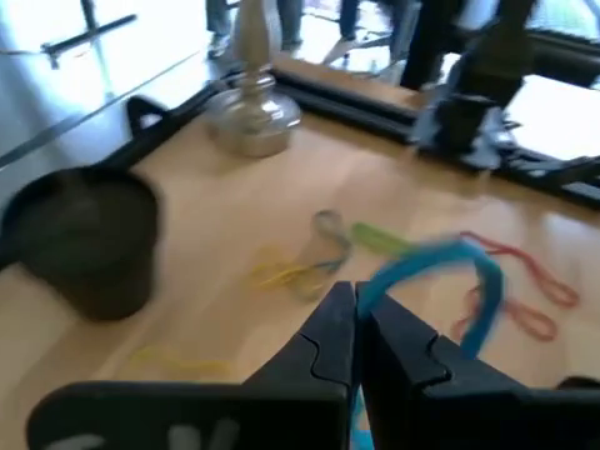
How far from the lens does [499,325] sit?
400 millimetres

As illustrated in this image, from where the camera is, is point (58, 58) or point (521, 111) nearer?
point (521, 111)

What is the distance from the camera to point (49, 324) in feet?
1.155

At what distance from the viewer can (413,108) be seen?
2.198 feet

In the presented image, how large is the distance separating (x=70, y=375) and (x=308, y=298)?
0.700 ft

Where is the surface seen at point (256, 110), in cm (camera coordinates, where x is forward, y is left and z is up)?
(54.1, 5.7, 15.2)

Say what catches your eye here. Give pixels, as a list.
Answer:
- blue rubber band (449, 278)

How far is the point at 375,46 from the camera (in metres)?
2.572

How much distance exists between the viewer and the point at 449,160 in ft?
1.879

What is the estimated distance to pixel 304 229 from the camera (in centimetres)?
46.4

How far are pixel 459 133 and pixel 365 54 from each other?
2.200m

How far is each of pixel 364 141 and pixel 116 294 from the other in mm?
411

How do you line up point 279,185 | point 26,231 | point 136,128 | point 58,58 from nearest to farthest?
1. point 26,231
2. point 279,185
3. point 136,128
4. point 58,58

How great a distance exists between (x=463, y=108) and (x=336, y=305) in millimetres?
524

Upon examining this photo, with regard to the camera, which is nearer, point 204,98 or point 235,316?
point 235,316

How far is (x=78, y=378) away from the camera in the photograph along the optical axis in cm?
32.3

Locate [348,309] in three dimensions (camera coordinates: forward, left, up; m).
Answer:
(0.085, -0.010, -0.018)

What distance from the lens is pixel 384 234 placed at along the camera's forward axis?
0.472m
